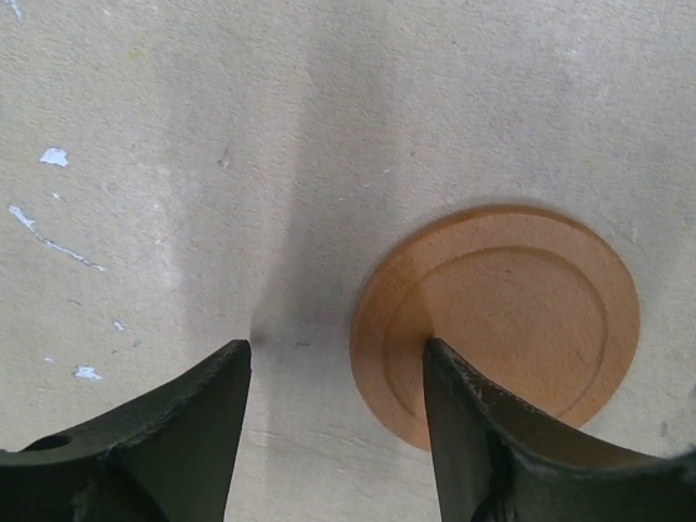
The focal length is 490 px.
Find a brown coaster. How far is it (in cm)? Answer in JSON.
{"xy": [519, 286], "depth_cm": 14.3}
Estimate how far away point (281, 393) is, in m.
0.16
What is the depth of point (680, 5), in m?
0.12
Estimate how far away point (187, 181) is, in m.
0.13
